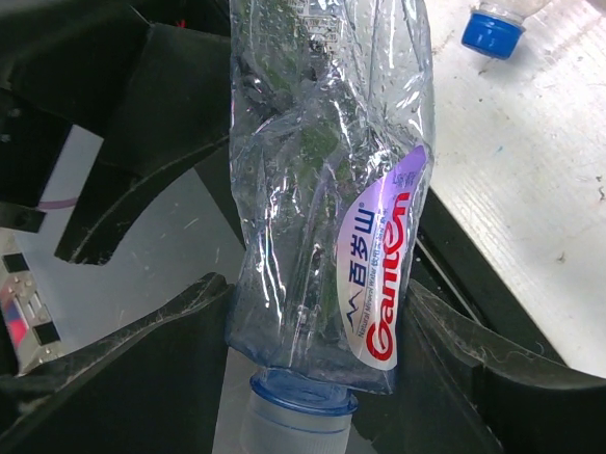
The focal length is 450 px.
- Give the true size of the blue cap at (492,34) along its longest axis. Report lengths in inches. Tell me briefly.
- I'd put the blue cap at (492,34) at 1.1 inches.
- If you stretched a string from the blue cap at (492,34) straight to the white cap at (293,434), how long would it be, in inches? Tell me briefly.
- About 9.1 inches apart.
